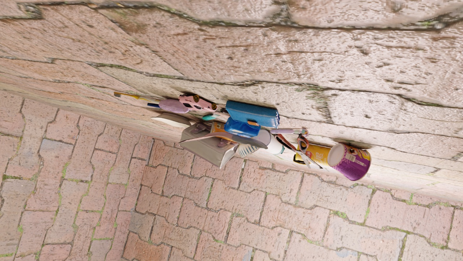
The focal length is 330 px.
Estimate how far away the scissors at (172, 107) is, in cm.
110.0
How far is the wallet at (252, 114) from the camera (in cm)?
86.2
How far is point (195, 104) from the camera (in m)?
0.885
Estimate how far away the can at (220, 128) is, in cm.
126.2
